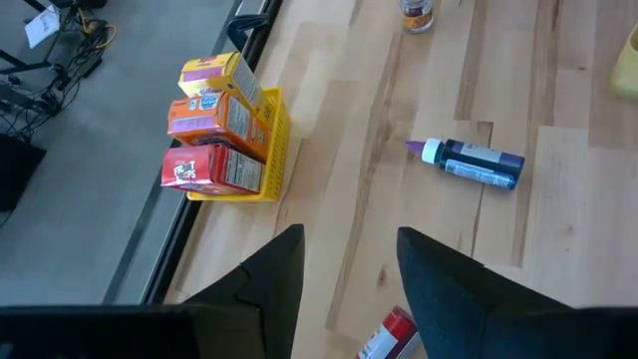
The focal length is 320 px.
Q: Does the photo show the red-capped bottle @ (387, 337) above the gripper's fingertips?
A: No.
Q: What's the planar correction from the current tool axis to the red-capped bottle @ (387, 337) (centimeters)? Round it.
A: Move 5 cm to the right and 18 cm down.
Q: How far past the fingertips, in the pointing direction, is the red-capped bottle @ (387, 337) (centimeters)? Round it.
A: It's 13 cm.
